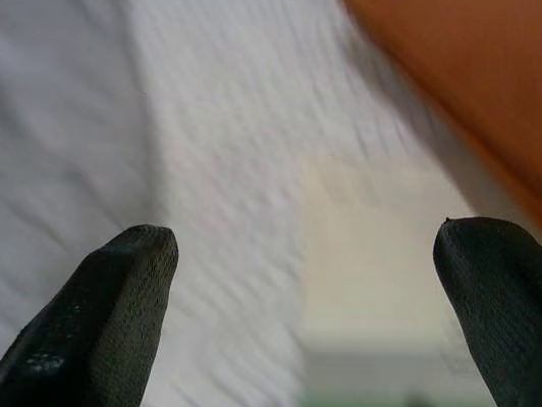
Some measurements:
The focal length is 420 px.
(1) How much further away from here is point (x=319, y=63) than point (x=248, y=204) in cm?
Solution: ~8.5 centimeters
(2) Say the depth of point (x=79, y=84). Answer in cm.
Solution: ~42.0 centimeters
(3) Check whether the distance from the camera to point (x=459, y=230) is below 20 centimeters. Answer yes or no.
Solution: Yes
